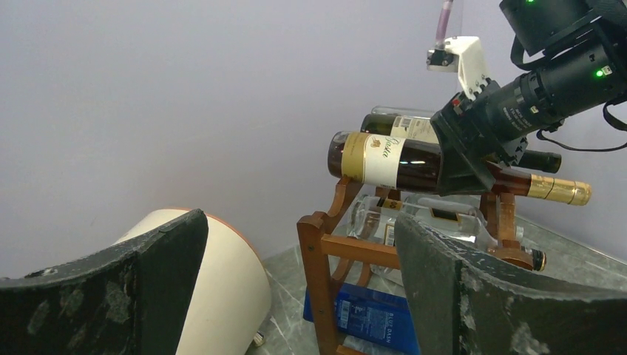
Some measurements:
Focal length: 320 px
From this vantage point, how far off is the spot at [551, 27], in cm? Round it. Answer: 27
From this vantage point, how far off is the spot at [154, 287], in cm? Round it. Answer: 10
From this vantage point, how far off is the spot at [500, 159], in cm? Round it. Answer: 35
